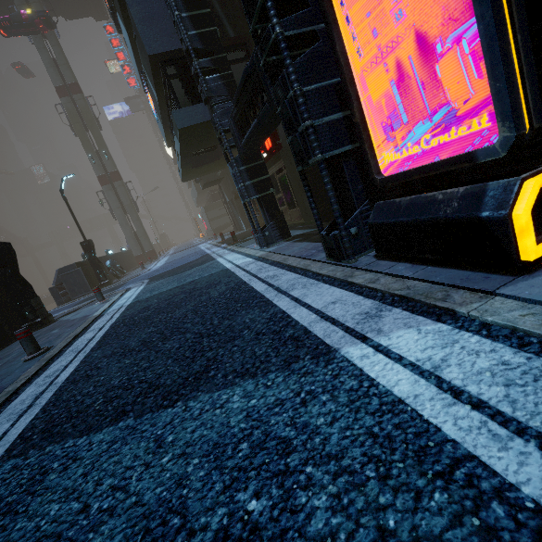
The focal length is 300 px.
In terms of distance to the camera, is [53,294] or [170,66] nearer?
[170,66]

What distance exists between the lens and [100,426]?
95.9 inches

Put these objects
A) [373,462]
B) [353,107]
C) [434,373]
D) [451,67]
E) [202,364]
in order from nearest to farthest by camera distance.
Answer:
[373,462] → [434,373] → [202,364] → [353,107] → [451,67]

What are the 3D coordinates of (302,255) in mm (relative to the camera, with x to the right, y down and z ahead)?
(611, -311, 5697)

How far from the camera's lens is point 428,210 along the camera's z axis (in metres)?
2.71

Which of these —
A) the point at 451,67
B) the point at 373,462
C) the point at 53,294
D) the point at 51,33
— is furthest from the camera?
the point at 51,33

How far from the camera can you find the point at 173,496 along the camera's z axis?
1.51 metres

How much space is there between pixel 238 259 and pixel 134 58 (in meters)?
11.1

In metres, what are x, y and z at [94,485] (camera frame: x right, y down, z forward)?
(-1.04, 1.26, 1.80)

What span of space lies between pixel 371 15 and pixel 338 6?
1976 millimetres

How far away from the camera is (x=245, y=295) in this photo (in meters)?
4.65

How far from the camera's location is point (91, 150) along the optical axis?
3059 cm

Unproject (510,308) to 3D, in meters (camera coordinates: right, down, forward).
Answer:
(1.53, 0.24, 1.86)

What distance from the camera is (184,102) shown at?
883 centimetres

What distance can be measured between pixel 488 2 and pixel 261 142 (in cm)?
539

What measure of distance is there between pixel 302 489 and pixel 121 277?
23898 millimetres

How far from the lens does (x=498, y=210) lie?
2.07 meters

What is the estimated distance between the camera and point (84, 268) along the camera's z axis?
718 inches

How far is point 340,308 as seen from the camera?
2.88m

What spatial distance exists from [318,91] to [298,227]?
699 cm

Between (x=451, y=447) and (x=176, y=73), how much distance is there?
10444 mm

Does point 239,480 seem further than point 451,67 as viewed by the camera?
No

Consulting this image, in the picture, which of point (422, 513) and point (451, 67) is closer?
point (422, 513)
